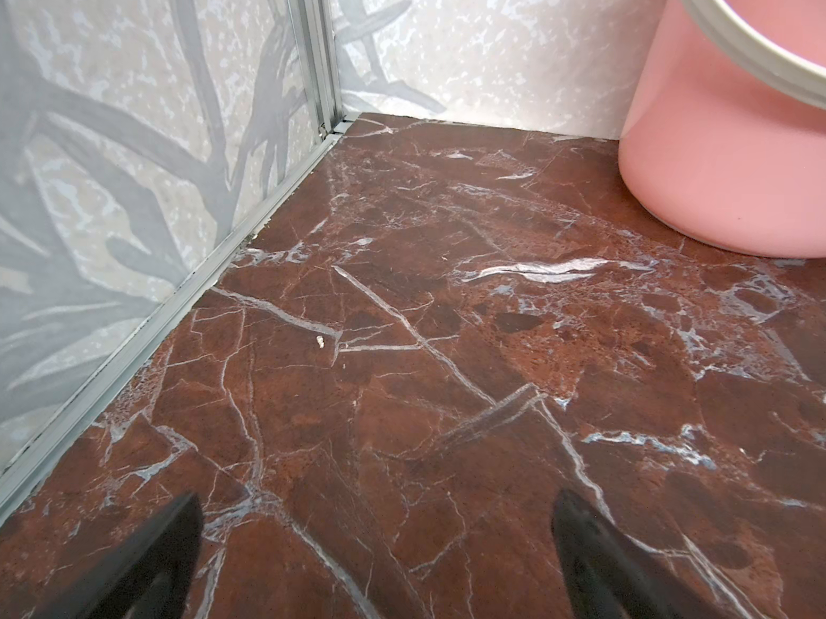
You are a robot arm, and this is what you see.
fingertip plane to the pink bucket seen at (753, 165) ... 14.6cm.
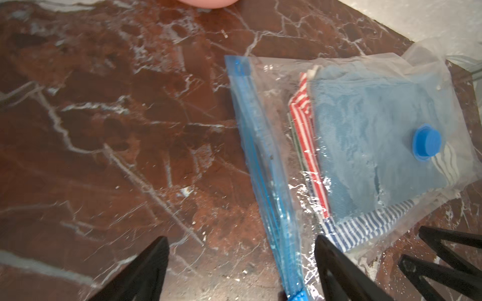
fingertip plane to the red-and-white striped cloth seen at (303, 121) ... 16.8cm.
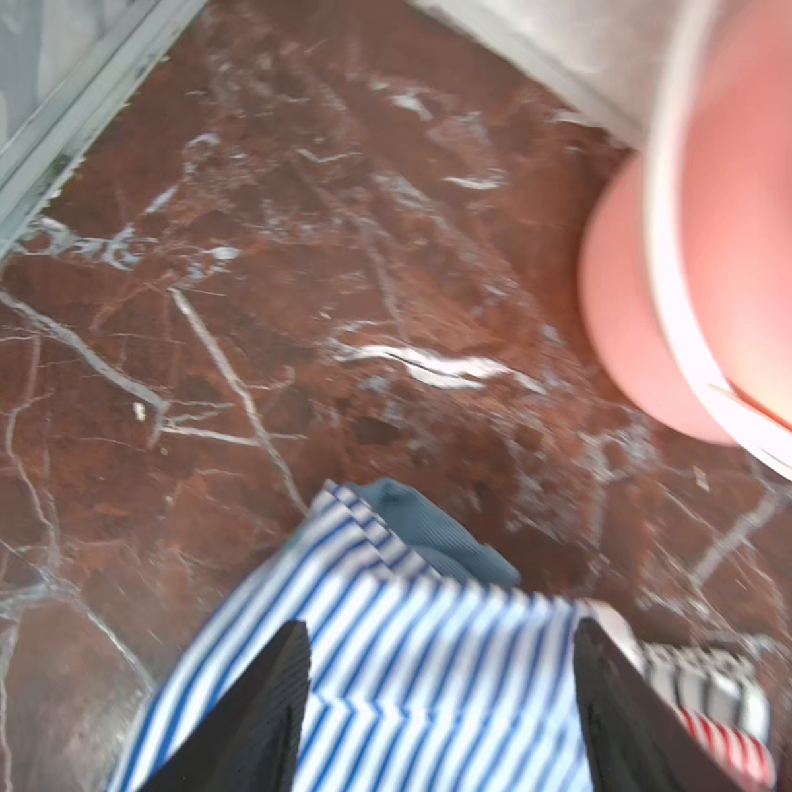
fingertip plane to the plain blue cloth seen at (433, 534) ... 11.5cm.
